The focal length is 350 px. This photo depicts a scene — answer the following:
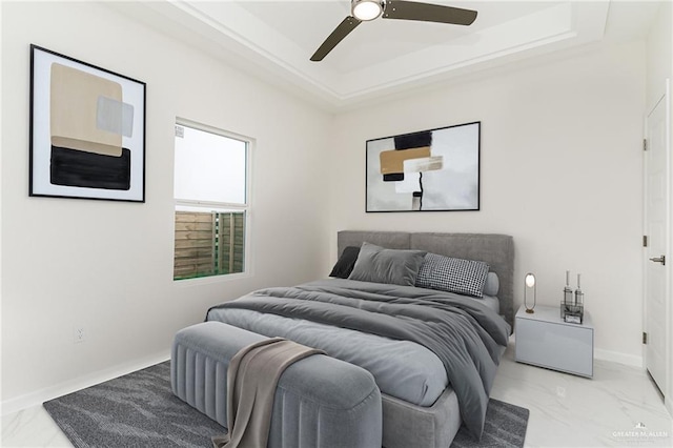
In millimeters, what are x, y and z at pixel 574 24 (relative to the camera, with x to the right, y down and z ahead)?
(1842, -1541, 2729)

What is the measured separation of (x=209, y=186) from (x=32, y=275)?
5.02 ft

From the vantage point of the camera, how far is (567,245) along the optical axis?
3152 millimetres

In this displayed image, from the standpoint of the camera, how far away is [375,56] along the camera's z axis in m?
3.80

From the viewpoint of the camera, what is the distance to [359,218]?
4.51m

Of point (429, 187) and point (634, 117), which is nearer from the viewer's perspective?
point (634, 117)

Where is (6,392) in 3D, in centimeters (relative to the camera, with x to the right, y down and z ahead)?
(-198, 101, 212)

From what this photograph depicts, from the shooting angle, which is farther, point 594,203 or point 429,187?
point 429,187

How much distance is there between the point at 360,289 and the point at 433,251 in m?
1.21

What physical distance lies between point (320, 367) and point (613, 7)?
312cm

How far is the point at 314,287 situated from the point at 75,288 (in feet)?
5.53

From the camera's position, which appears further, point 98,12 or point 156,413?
point 98,12

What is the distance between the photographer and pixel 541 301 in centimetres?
327

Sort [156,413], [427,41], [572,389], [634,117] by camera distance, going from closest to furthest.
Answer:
1. [156,413]
2. [572,389]
3. [634,117]
4. [427,41]

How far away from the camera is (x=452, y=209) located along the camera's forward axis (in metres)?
3.76

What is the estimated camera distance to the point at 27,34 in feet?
7.22

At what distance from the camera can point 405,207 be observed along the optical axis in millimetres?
4082

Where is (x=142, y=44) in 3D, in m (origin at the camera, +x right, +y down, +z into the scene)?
(-1.52, -1.40, 2.76)

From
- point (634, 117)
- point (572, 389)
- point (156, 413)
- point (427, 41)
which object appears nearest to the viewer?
point (156, 413)

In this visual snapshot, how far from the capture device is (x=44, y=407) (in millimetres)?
2139

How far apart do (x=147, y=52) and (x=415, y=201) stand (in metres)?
2.90

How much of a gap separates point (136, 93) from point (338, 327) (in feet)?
7.60

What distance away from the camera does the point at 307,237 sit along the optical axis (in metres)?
4.39
